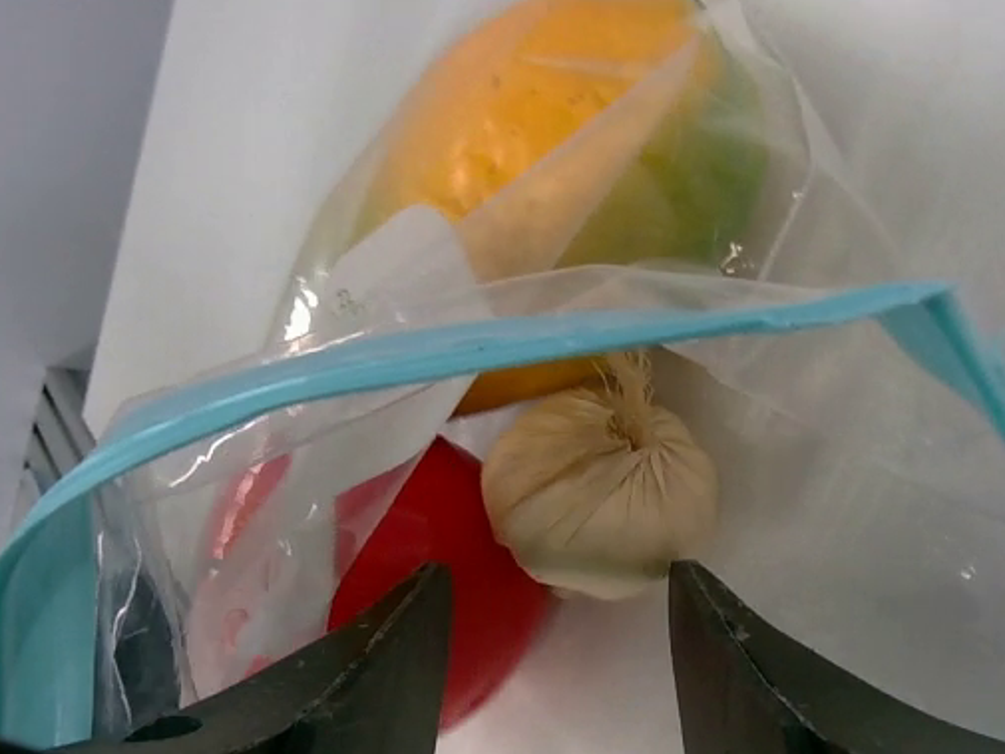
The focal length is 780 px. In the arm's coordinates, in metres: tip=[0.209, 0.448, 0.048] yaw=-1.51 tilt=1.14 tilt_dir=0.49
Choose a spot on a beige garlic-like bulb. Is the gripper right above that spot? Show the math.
Beige garlic-like bulb: at (600, 494)
Where the gripper would land: (559, 576)
Error right in the image ≈ 0.013 m
Error up in the image ≈ 0.014 m
Image right, in the arm's axes = (cos(yaw), sin(yaw)) = (cos(-1.51), sin(-1.51)) = (0.061, -0.998)
Image up, in the arm's axes = (-sin(yaw), cos(yaw)) = (0.998, 0.061)
Move = error right · image right + error up · image up = 0.013 · (0.061, -0.998) + 0.014 · (0.998, 0.061) = (0.015, -0.012) m
New position = tip + move = (0.209, 0.448) + (0.015, -0.012) = (0.224, 0.436) m
Length of the move = √(0.015² + (-0.012)²) = 0.019 m
Lined up (within 0.02 m)? 0.019 < 0.02, so yes
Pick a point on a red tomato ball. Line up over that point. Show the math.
Red tomato ball: at (480, 593)
Where the gripper would land: (559, 576)
Error right in the image ≈ -0.018 m
Error up in the image ≈ -0.004 m
Image right, in the arm's axes = (cos(yaw), sin(yaw)) = (cos(-1.51), sin(-1.51)) = (0.061, -0.998)
Image up, in the arm's axes = (-sin(yaw), cos(yaw)) = (0.998, 0.061)
Move = error right · image right + error up · image up = -0.018 · (0.061, -0.998) + (-0.004) · (0.998, 0.061) = (-0.005, 0.018) m
New position = tip + move = (0.209, 0.448) + (-0.005, 0.018) = (0.204, 0.466) m
Length of the move = √((-0.005)² + 0.018²) = 0.019 m
Lined up to begin with (within 0.02 m)? 0.019 < 0.02, so yes
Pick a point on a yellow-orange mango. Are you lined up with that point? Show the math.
Yellow-orange mango: at (540, 126)
Where the gripper would land: (559, 576)
Error right in the image ≈ 0.017 m (as if seen from straight overhead; perspective puts the point's pixel left of the landing spot)
Error up in the image ≈ 0.073 m
Image right, in the arm's axes = (cos(yaw), sin(yaw)) = (cos(-1.51), sin(-1.51)) = (0.061, -0.998)
Image up, in the arm's axes = (-sin(yaw), cos(yaw)) = (0.998, 0.061)
Move = error right · image right + error up · image up = 0.017 · (0.061, -0.998) + 0.073 · (0.998, 0.061) = (0.074, -0.013) m
New position = tip + move = (0.209, 0.448) + (0.074, -0.013) = (0.283, 0.435) m
Length of the move = √(0.074² + (-0.013)²) = 0.075 m
Lined up (within 0.02 m)? 0.075 ≥ 0.02, so no
